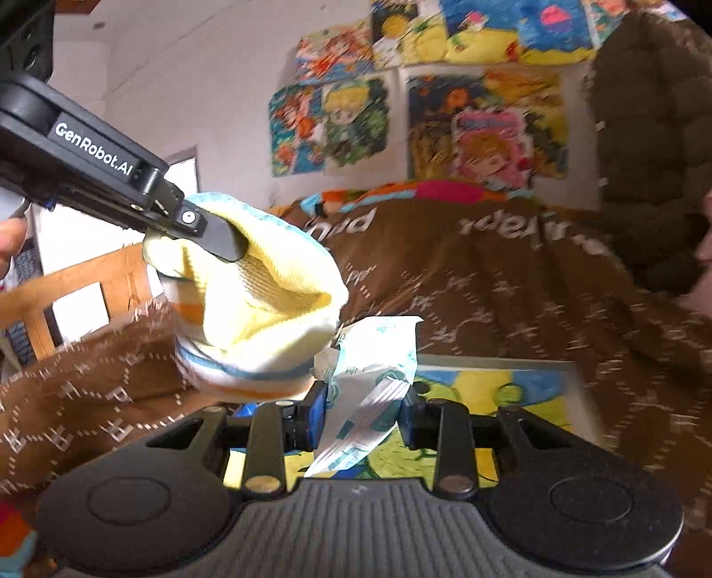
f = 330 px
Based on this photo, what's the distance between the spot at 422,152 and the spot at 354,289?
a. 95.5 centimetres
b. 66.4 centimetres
b
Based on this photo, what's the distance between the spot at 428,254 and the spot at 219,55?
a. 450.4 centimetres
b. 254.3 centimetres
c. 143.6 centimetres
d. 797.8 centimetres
c
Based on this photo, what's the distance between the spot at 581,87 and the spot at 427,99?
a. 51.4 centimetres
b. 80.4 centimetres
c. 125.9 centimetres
a
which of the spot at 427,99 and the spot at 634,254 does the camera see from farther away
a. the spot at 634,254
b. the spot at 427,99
b
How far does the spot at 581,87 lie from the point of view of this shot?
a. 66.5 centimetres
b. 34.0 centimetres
a
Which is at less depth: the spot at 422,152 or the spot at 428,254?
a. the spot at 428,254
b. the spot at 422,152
a
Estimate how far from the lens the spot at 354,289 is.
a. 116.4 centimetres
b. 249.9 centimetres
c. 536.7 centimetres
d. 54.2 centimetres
d
